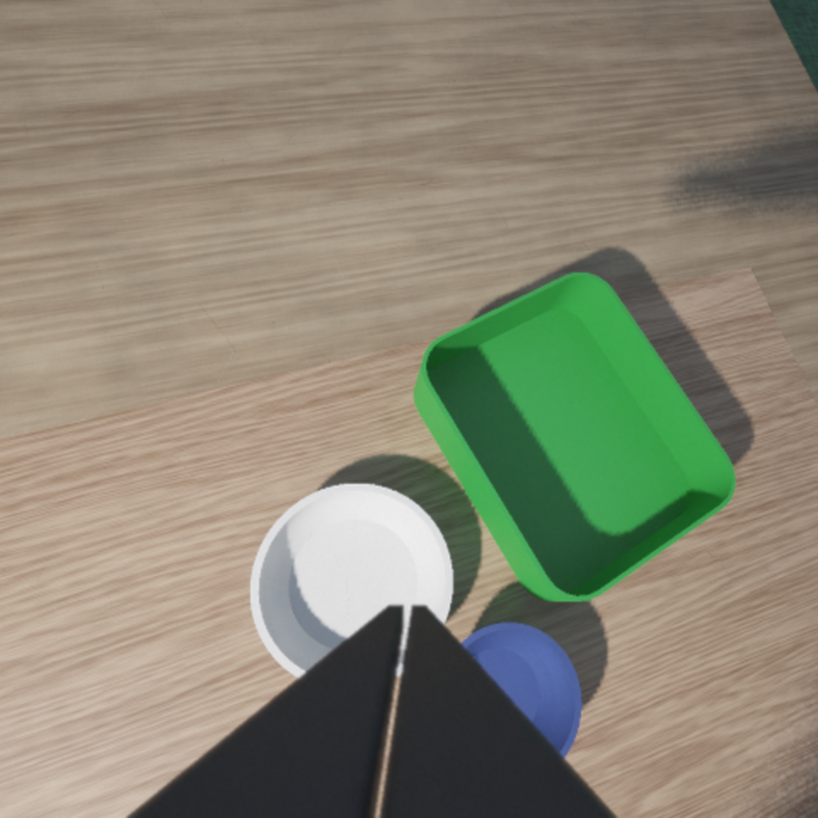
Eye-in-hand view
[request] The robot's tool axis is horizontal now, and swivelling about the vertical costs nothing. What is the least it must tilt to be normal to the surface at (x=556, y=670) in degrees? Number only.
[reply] 19
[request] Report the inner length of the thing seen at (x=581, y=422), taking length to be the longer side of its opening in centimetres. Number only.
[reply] 16.6
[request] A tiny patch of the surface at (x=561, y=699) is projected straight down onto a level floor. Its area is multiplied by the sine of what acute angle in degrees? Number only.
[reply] 20
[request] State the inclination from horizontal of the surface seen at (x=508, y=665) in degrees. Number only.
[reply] 0
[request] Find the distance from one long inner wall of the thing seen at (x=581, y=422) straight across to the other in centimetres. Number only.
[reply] 13.5
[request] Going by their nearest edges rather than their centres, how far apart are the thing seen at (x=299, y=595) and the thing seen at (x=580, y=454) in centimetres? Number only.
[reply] 3.2
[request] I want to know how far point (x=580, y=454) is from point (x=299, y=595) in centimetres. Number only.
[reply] 19.5
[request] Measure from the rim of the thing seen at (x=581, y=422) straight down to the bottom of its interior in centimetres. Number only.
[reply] 4.7
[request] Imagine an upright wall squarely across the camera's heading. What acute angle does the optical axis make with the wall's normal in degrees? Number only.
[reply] 72
